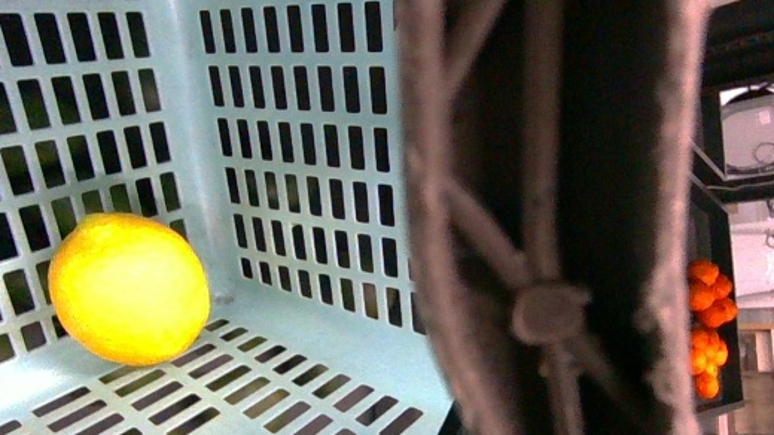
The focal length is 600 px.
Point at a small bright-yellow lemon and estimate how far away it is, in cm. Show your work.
Pixel: (128, 286)
Edges: (65, 237), (194, 340)
Size in pixels = sqrt((194 - 65)**2 + (340 - 237)**2) = 165 px
True size ~ 7.2 cm
Distance = focal length * true size / size in pixels = 600 * 7.2 / 165 = 26.2 cm
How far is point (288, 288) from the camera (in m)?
0.34
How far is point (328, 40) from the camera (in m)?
0.26
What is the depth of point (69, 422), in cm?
27.3
